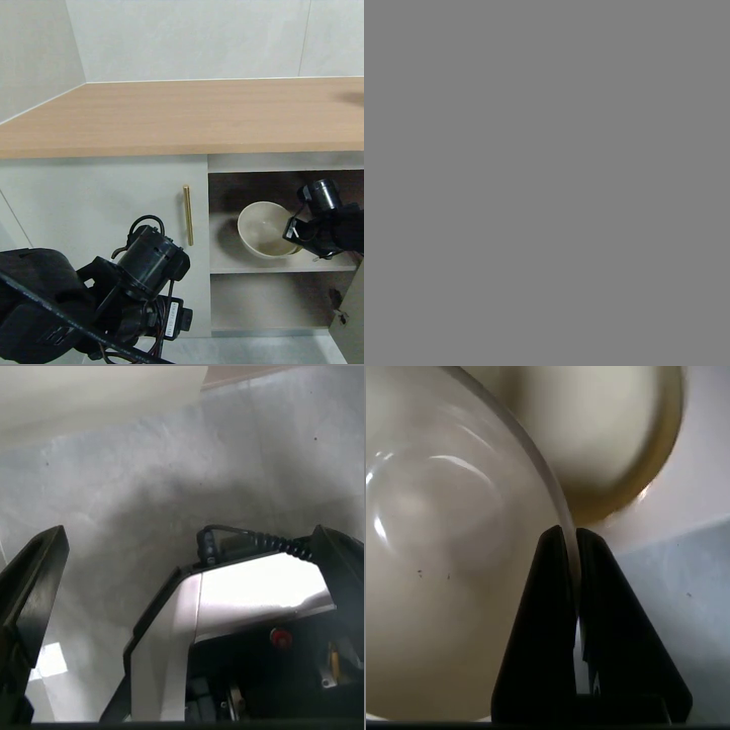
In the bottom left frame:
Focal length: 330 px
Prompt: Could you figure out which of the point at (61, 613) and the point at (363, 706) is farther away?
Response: the point at (61, 613)

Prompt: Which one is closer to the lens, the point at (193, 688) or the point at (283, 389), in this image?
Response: the point at (193, 688)

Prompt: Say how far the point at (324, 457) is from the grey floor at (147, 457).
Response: around 351 millimetres

